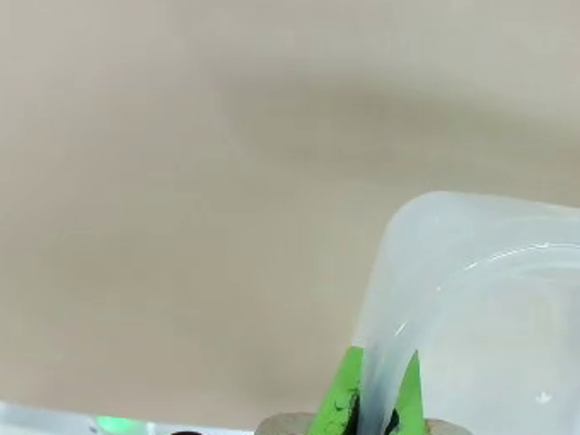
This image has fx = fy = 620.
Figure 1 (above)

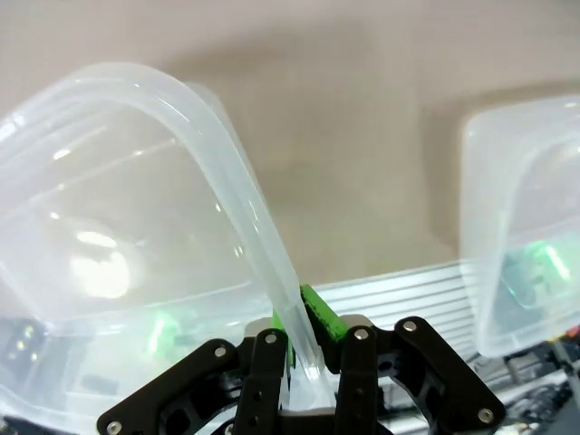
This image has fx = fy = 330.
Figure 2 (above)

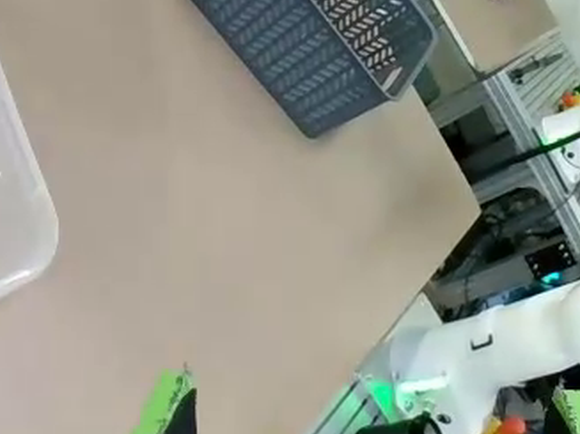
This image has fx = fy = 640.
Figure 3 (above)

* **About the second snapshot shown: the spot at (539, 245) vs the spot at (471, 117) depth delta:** 72 millimetres
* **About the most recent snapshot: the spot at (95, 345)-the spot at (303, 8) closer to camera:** the spot at (95, 345)
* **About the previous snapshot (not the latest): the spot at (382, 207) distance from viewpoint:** 267 millimetres
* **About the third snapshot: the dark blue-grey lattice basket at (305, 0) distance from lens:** 645 millimetres
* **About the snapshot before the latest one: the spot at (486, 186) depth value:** 246 millimetres
